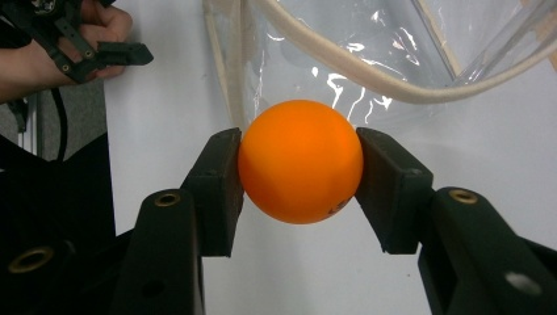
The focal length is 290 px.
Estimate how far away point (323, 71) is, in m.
0.326
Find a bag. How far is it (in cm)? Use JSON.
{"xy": [373, 57], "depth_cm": 32.1}
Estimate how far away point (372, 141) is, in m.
0.095
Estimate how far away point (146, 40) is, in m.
0.368
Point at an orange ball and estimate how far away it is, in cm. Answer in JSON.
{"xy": [300, 156], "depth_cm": 8.8}
